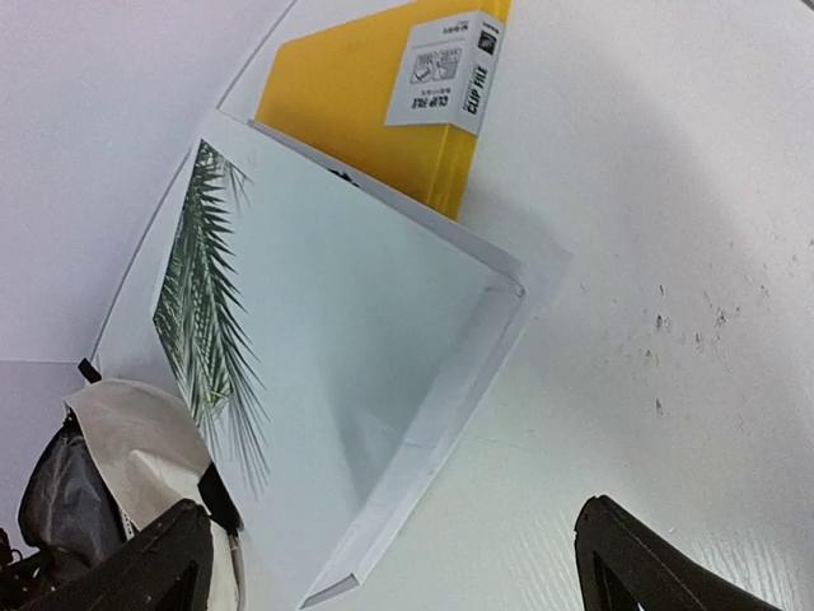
- If a lamp at the camera lit two equally pale objects, which would get more light, the yellow folder at pixel (332, 79) or the white book at pixel (379, 317)?
a. the white book b. the yellow folder
- a
- If I draw an arrow from the yellow folder at pixel (332, 79) to the gripper, does it point right or left?
a. left b. right
- b
- Suppose the white book at pixel (379, 317) and the yellow folder at pixel (332, 79) traded spots. Would the white book at pixel (379, 317) then be farther from the camera than the yellow folder at pixel (332, 79)?
a. yes b. no
- a
